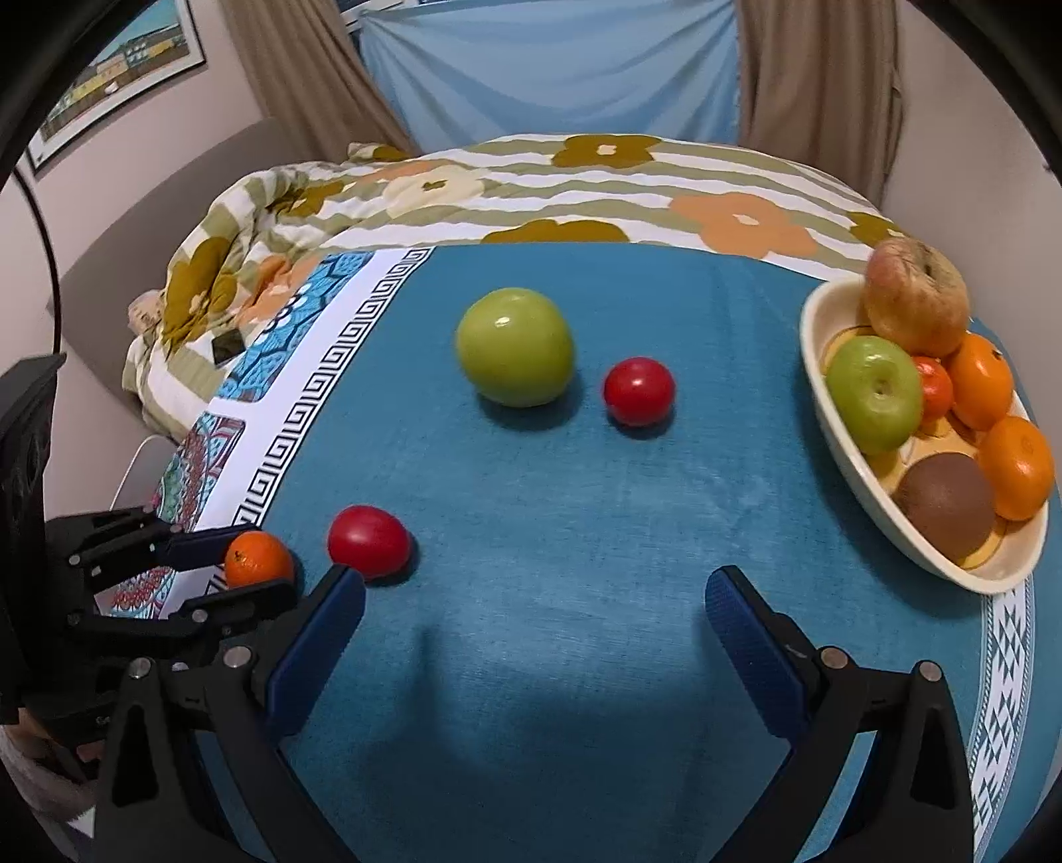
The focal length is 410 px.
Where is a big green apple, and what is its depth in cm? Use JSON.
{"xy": [514, 340], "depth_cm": 15.9}
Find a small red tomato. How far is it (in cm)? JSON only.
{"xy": [639, 385], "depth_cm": 16.4}
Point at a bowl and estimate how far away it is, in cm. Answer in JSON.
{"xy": [831, 310], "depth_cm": 17.2}
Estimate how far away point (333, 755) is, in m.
0.12
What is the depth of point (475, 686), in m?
0.13
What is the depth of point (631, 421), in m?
0.17
